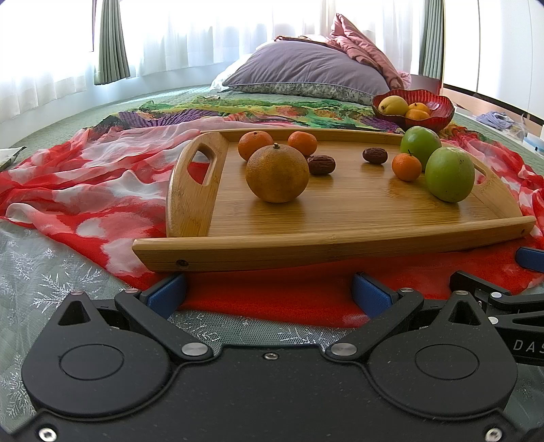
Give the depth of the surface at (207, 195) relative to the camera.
From the lens, the surface at (207, 195) is about 208 millimetres away.
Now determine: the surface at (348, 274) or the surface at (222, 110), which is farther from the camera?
When the surface at (348, 274) and the surface at (222, 110) are compared by camera distance, the farther is the surface at (222, 110).
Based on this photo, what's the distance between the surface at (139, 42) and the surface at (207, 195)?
Taking depth into account, the surface at (139, 42) and the surface at (207, 195) are 1712 millimetres apart.
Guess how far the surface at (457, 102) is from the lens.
From the lens, the surface at (457, 102) is about 1158 millimetres away.
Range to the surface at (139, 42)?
The estimated depth of the surface at (139, 42) from the camera is 1219 millimetres.
